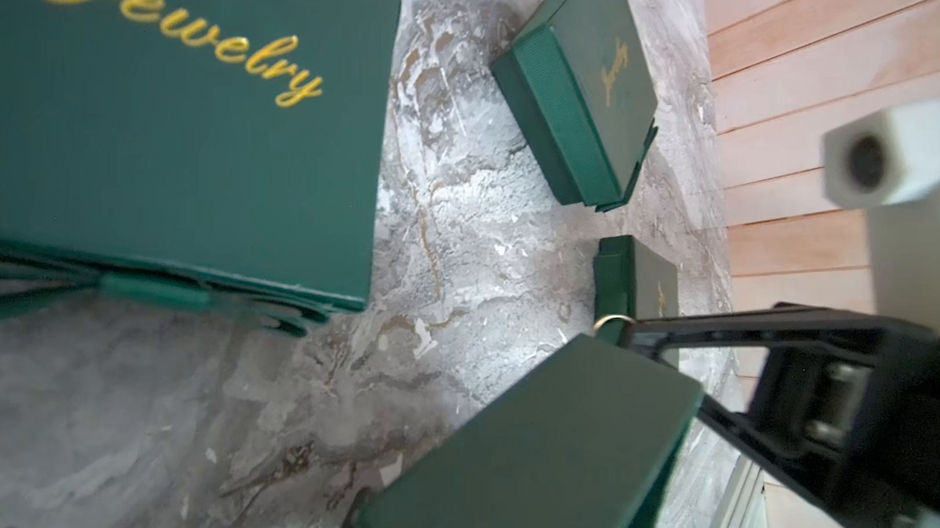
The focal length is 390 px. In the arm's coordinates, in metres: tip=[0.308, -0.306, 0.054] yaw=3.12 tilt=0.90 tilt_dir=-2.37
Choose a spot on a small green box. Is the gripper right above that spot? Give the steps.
Small green box: at (572, 77)
Going straight down, the gripper lands at: (346, 466)
Offset right in the picture ≈ 0.081 m
Offset up in the picture ≈ 0.139 m
Picture right, in the arm's axes = (cos(yaw), sin(yaw)) = (cos(3.12), sin(3.12)) = (-1.000, 0.022)
Picture up, in the arm's axes = (-sin(yaw), cos(yaw)) = (-0.022, -1.000)
Move = offset right · picture right + offset up · picture up = 0.081 · (-1.000, 0.022) + 0.139 · (-0.022, -1.000) = (-0.084, -0.137) m
Target = tip + move = (0.308, -0.306) + (-0.084, -0.137) = (0.224, -0.443) m
Distance to move = √((-0.084)² + (-0.137)²) = 0.161 m
Lined up (within 0.02 m)? 0.161 ≥ 0.02, so no
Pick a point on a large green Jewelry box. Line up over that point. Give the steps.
Large green Jewelry box: at (136, 86)
Going straight down, the gripper lands at: (346, 466)
Offset right in the picture ≈ -0.063 m
Offset up in the picture ≈ 0.076 m
Picture right, in the arm's axes = (cos(yaw), sin(yaw)) = (cos(3.12), sin(3.12)) = (-1.000, 0.022)
Picture up, in the arm's axes = (-sin(yaw), cos(yaw)) = (-0.022, -1.000)
Move = offset right · picture right + offset up · picture up = -0.063 · (-1.000, 0.022) + 0.076 · (-0.022, -1.000) = (0.061, -0.077) m
Target = tip + move = (0.308, -0.306) + (0.061, -0.077) = (0.369, -0.383) m
Distance to move = √(0.061² + (-0.077)²) = 0.098 m
Lined up before the move (within 0.02 m)? 0.098 ≥ 0.02, so no
